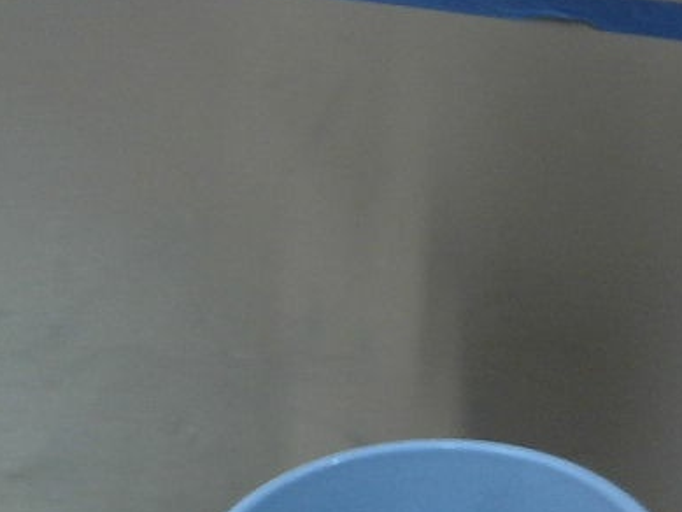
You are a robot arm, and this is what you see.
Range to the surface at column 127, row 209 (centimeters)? 21.8 centimeters
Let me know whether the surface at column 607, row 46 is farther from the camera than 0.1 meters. yes
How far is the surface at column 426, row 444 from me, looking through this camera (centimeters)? 16.3 centimeters
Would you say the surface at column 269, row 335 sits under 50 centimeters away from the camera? yes
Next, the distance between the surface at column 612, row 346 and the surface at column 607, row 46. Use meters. 0.082 meters
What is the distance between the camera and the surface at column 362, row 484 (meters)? 0.164 meters
